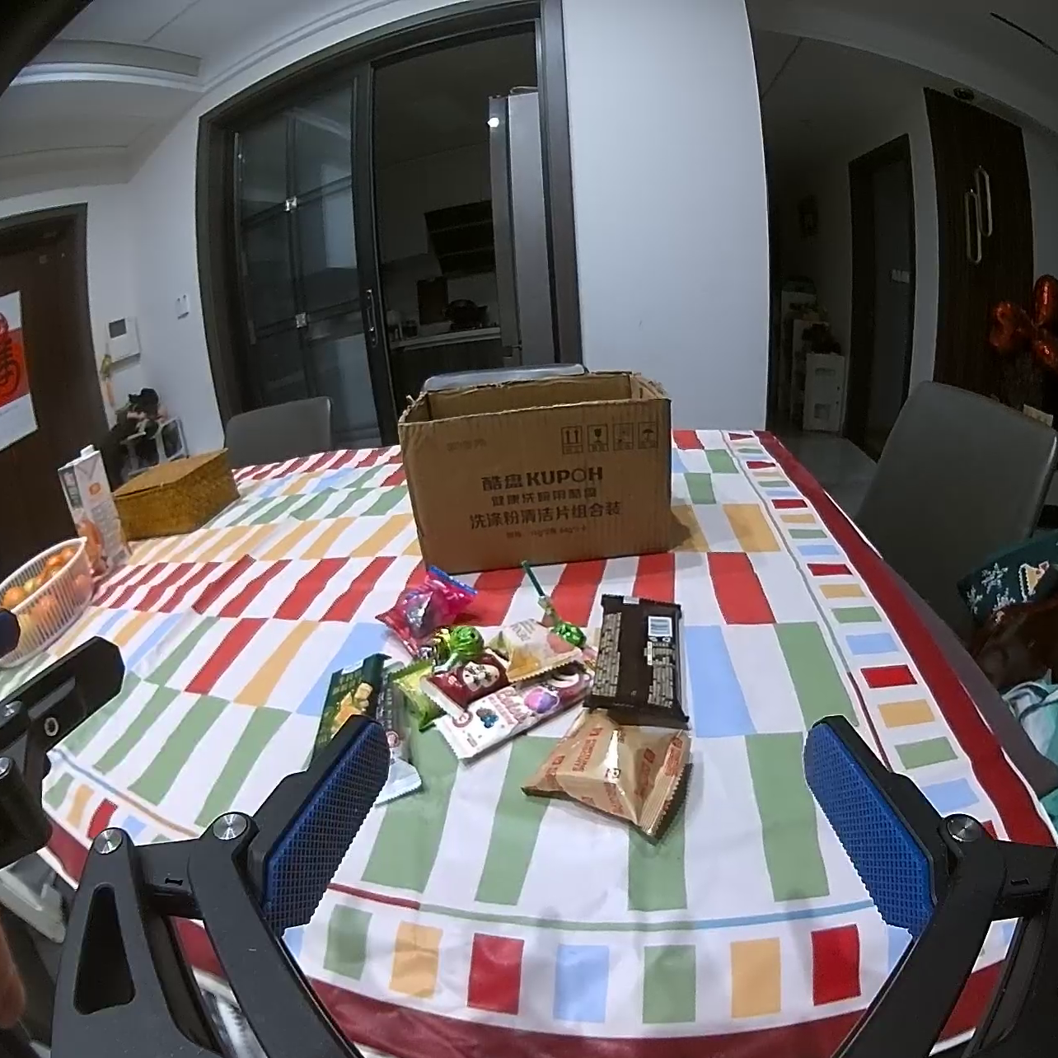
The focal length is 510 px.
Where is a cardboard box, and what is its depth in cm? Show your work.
Location: (540, 470)
Endpoints: (408, 485), (670, 457)
Size in pixels = √((670 - 408)² + (485 - 457)²) = 263 px
Physical size ≈ 22.8 cm
Distance = focal length × physical size / size in pixels = 510 × 22.8 / 263 = 44.2 cm
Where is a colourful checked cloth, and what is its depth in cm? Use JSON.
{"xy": [486, 924], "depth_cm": 18.8}
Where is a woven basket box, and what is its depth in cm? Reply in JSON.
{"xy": [175, 496], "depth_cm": 60.0}
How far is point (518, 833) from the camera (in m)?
0.235
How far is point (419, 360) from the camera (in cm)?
339.2
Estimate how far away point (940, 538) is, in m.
0.699
